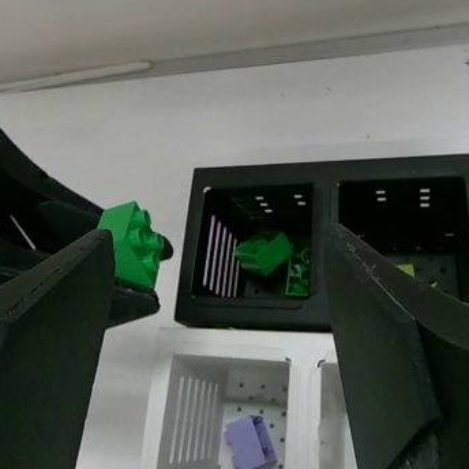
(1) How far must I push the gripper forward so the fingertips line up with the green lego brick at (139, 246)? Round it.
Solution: Approx. 6 cm
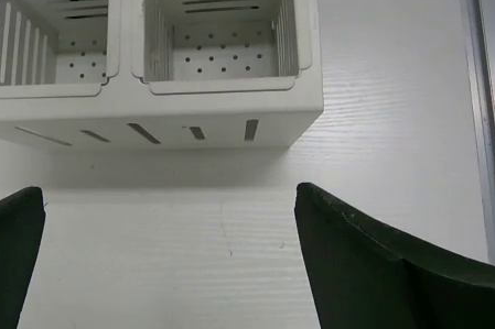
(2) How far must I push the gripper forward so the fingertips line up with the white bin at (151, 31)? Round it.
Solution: Approx. 12 cm
